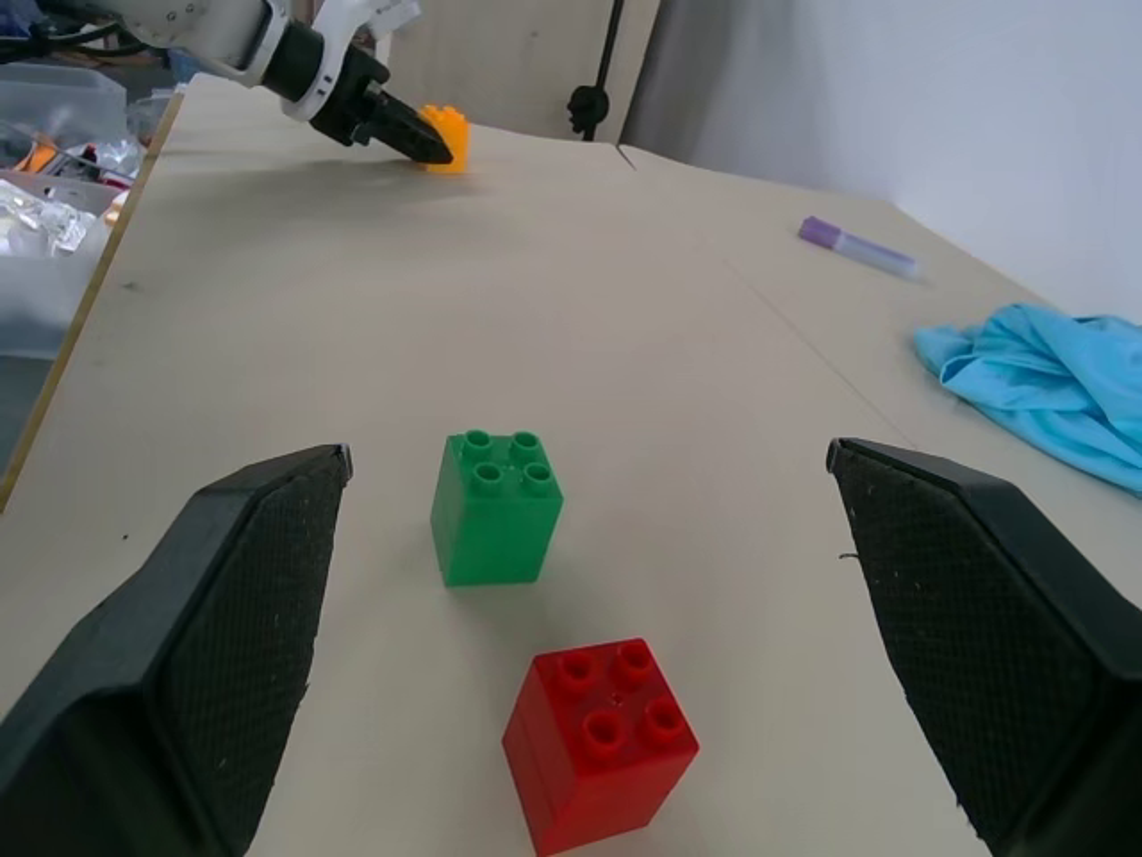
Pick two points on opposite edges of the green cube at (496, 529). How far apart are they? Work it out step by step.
True size ≈ 4.8 cm
Opposite edges: (496, 436), (496, 584)
Size in the image = 584 - 436 = 148 px
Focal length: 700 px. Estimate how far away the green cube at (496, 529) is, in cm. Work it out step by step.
Depth = focal length * true size / size in the image = 700 * 4.8 / 148 = 22.7 cm
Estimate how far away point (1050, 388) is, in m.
0.442
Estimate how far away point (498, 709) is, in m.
0.194
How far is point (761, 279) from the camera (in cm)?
54.2
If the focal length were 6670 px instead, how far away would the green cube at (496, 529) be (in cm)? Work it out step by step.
Depth = focal length * true size / size in the image = 6670 * 4.8 / 148 = 216.3 cm
